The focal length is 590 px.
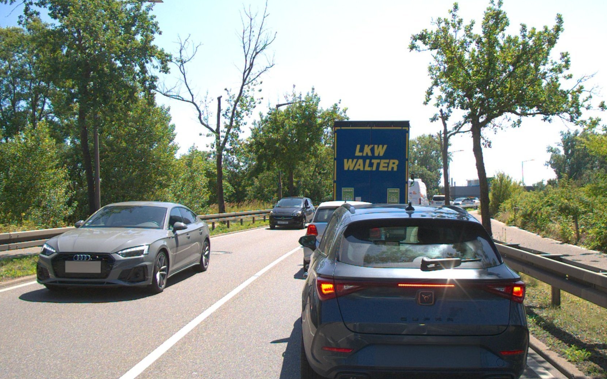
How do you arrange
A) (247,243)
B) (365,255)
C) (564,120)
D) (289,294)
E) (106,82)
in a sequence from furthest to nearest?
1. (247,243)
2. (106,82)
3. (564,120)
4. (289,294)
5. (365,255)

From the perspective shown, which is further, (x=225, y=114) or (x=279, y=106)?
(x=279, y=106)

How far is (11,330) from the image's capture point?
22.2ft

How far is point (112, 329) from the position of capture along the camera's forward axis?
684 cm

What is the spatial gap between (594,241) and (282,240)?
32.9 feet

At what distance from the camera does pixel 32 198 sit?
2521 cm

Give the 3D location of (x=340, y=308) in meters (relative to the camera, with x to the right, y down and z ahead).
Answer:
(0.25, 0.77, 3.95)

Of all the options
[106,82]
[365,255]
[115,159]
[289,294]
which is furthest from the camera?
[115,159]

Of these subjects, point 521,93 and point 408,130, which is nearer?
point 521,93

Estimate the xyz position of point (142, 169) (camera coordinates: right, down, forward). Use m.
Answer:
(-8.23, -0.95, 30.33)

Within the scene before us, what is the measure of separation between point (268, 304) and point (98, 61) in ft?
32.9

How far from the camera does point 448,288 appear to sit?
3833 mm

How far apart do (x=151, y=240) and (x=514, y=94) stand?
33.9 feet

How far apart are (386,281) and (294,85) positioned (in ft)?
124

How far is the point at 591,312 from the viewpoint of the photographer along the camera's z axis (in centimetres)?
724

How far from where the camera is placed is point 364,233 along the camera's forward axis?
4.37m

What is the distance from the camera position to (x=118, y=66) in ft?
51.4

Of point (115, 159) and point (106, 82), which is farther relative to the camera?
point (115, 159)

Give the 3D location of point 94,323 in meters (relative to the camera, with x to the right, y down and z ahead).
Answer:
(-2.45, 1.50, 6.97)

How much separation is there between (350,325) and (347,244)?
0.64 metres

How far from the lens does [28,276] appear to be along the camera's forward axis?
1071 cm

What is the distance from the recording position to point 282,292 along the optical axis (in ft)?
31.6

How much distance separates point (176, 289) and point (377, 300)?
656cm
